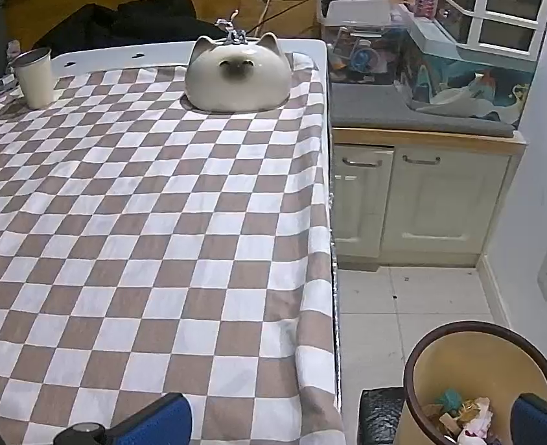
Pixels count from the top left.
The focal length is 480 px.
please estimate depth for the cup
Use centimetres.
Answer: 80.7 centimeters
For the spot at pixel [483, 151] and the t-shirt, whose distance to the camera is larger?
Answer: I can't tell, because I don't see any t-shirt.
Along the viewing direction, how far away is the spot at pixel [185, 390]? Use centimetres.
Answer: 37.0 centimeters
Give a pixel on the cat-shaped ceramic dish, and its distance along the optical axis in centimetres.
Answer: [239, 74], 73.4 centimeters
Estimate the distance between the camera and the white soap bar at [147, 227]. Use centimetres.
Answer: I can't find the white soap bar in this picture.
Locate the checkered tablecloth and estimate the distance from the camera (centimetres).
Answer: [92, 234], 53.8 centimeters
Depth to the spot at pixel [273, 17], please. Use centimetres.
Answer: 161.1 centimeters
